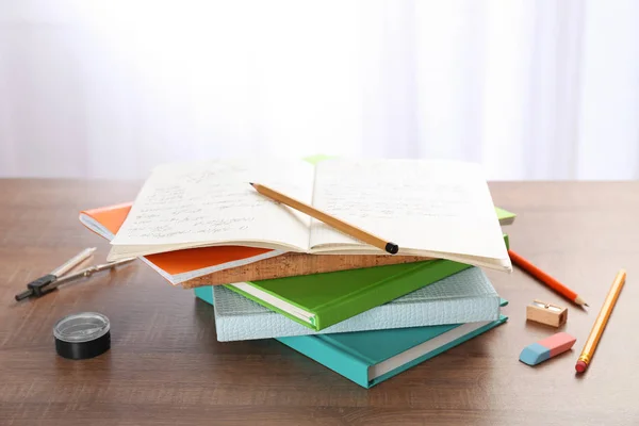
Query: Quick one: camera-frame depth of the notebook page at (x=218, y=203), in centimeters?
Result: about 105.0 centimeters
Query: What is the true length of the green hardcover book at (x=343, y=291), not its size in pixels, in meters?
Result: about 0.210 meters
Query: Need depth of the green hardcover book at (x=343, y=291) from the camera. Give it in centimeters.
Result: about 96.8 centimeters
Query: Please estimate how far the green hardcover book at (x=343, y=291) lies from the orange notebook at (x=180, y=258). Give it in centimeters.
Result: about 12.4 centimeters
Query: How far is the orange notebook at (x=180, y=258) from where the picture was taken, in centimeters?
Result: about 97.9 centimeters
